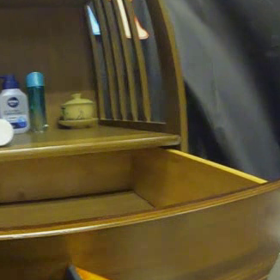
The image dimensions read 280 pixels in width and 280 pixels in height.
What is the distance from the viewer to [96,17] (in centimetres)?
61.2

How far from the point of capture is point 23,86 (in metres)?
0.64

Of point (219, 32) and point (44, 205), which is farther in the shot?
point (219, 32)

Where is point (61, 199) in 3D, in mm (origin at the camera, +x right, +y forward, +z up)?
(-133, 465, -119)

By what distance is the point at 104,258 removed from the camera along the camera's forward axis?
0.506 feet

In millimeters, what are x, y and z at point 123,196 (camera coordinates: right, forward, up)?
(-27, 493, -114)

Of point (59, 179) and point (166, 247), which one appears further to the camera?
point (59, 179)

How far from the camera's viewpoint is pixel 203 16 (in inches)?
47.26

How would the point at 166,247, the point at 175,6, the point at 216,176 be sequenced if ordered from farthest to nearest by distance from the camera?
the point at 175,6 → the point at 216,176 → the point at 166,247

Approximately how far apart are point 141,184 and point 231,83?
802 millimetres

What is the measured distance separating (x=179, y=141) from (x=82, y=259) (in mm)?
278

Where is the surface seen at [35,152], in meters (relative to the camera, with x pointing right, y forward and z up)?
(-0.129, 0.330, -0.017)

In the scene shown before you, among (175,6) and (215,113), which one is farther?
(175,6)

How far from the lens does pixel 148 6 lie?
1.308ft

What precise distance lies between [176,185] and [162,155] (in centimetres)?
5.8

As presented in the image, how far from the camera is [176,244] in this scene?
0.18m

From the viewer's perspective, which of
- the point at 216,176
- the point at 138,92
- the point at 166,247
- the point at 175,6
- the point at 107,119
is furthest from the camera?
the point at 175,6

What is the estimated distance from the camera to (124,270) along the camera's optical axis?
0.534ft

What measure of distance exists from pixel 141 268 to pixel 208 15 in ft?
4.28

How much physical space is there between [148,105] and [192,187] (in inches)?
7.81

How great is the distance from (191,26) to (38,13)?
839 mm

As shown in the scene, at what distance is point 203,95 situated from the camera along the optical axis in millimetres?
1164

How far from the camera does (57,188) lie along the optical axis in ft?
1.52
